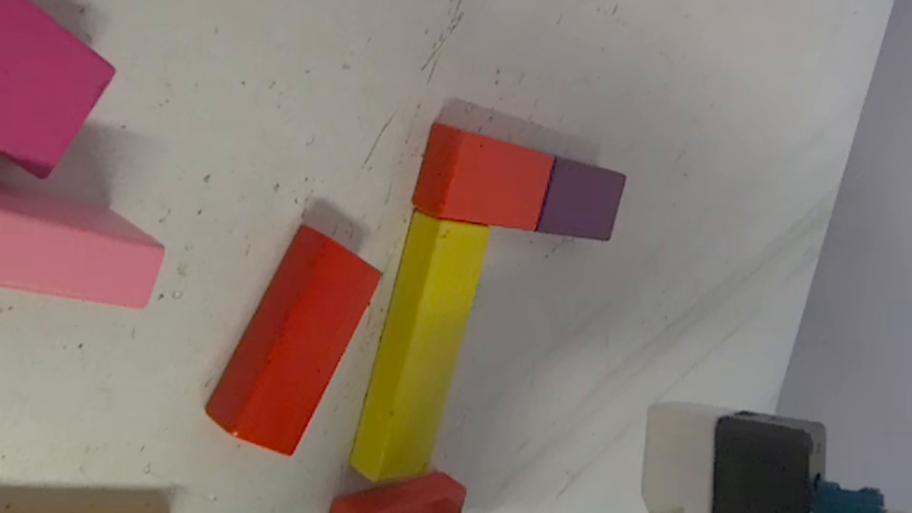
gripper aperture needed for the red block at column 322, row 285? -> Roughly 3.1 centimeters.
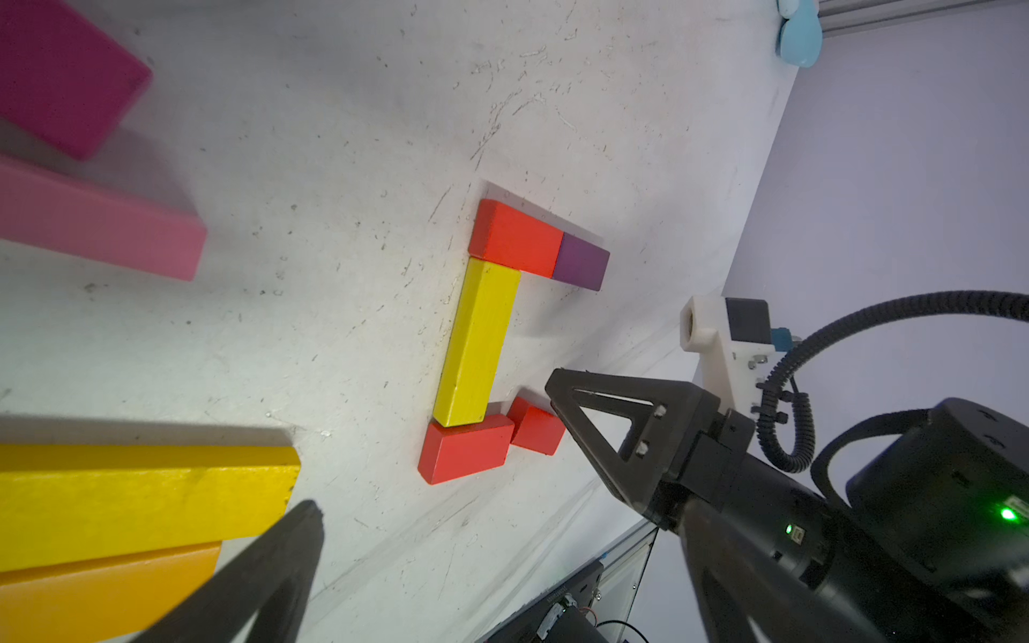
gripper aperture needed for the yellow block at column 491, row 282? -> Roughly 3.1 centimeters.
